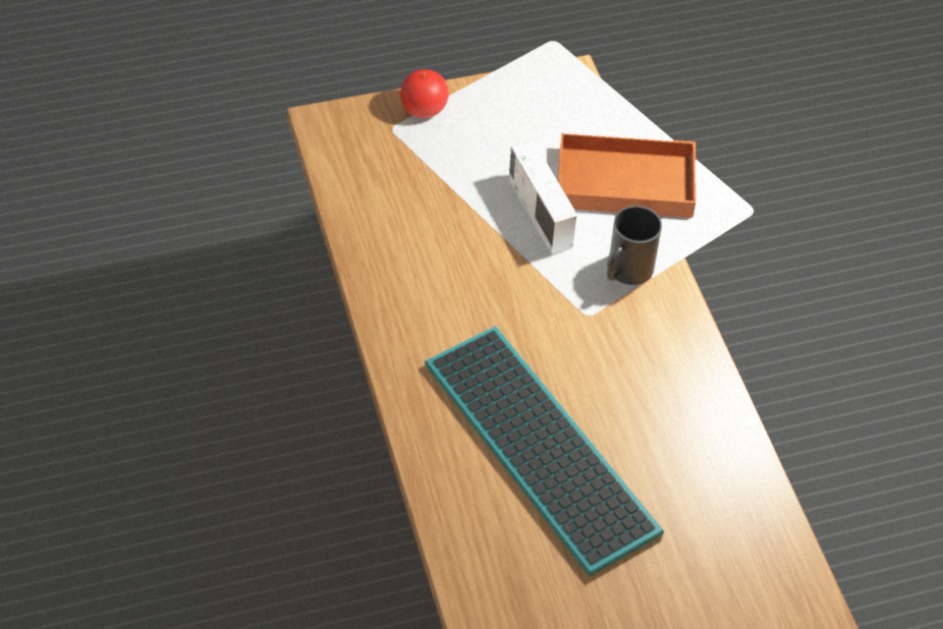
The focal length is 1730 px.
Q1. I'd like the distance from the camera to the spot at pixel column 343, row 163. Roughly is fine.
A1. About 2.9 meters.

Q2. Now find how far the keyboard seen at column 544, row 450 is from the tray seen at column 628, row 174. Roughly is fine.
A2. About 0.6 meters.

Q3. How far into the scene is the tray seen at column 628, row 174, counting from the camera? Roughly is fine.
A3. About 2.9 meters.

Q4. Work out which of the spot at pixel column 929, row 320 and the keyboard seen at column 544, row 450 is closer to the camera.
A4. The keyboard seen at column 544, row 450.

